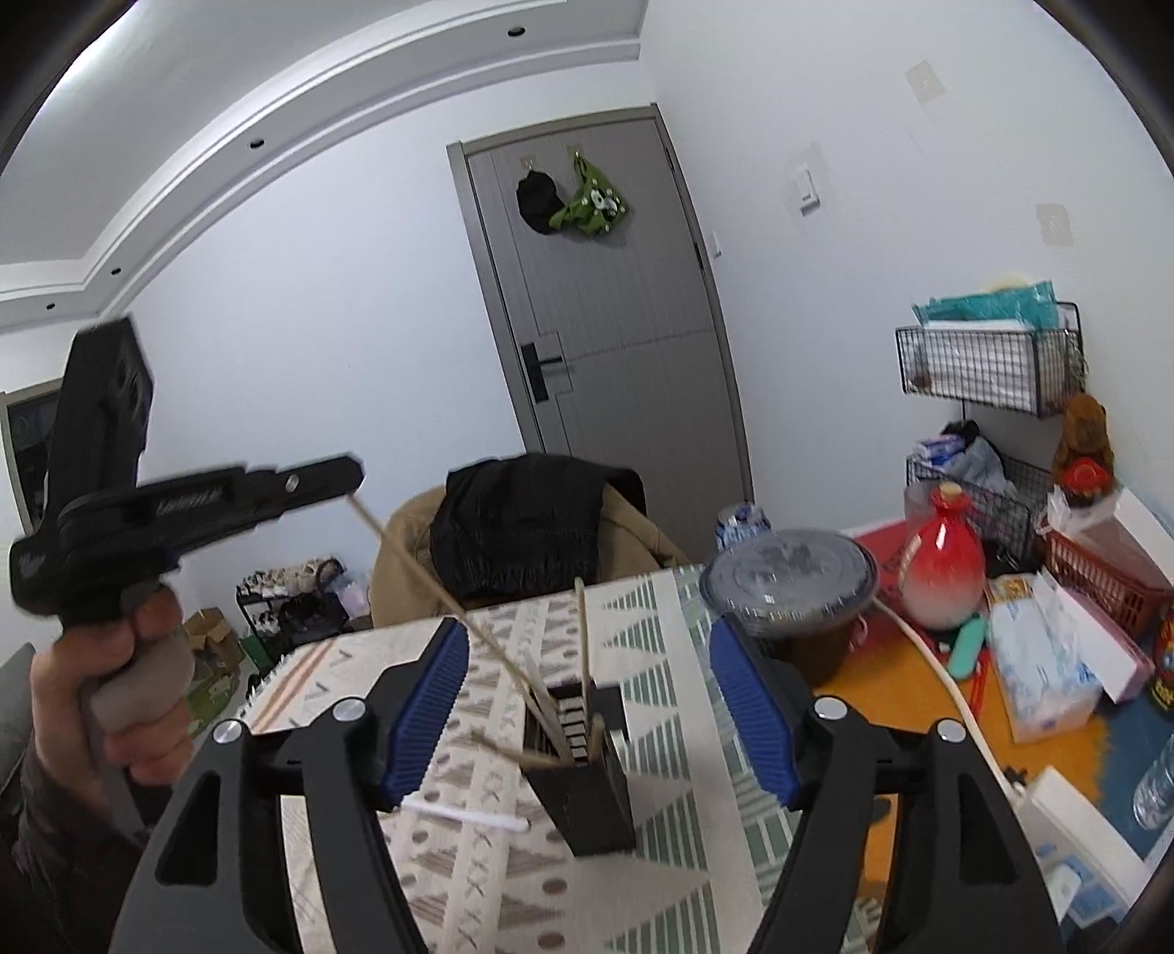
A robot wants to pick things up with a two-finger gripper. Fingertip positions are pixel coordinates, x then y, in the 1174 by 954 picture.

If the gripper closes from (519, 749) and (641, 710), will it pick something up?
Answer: Yes

